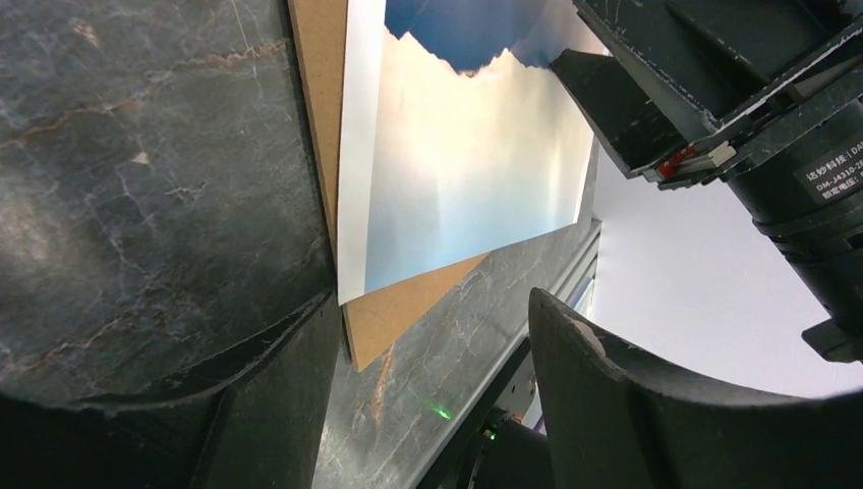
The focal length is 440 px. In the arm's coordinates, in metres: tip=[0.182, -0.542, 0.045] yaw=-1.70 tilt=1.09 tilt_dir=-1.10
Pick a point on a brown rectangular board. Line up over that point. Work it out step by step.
Brown rectangular board: pixel (385, 311)
Spot straight below the gripper: (365, 282)
Error right in the picture ≈ 0.010 m
Error up in the picture ≈ -0.017 m
Picture right, in the arm's axes = (cos(yaw), sin(yaw)) = (cos(-1.70), sin(-1.70)) = (-0.129, -0.992)
Picture up, in the arm's axes = (-sin(yaw), cos(yaw)) = (0.992, -0.129)
Move = error right × picture right + error up × picture up = 0.010 × (-0.129, -0.992) + (-0.017) × (0.992, -0.129) = (-0.018, -0.008) m
Target = tip + move = (0.182, -0.542) + (-0.018, -0.008) = (0.164, -0.550) m
Distance to move = √((-0.018)² + (-0.008)²) = 0.01970 m
Already lined up (within 0.02 m)? 0.01970 < 0.02, so yes
